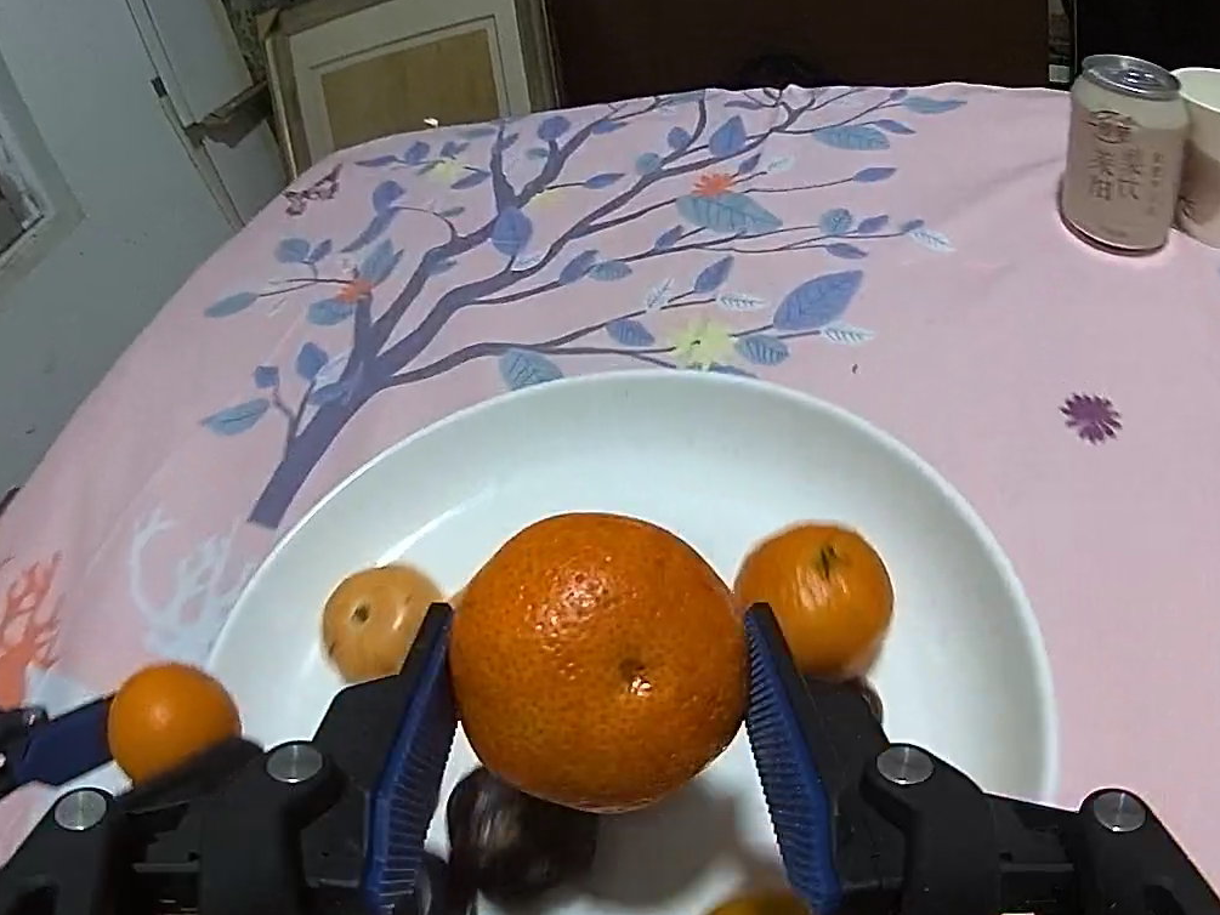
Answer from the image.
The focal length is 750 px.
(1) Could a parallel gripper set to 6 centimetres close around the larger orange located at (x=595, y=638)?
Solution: Yes.
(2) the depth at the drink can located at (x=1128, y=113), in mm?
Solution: 262 millimetres.
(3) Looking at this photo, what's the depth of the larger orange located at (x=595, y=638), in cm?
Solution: 10.2 centimetres.
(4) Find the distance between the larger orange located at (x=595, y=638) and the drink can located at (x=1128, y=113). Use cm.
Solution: 34.4 centimetres.
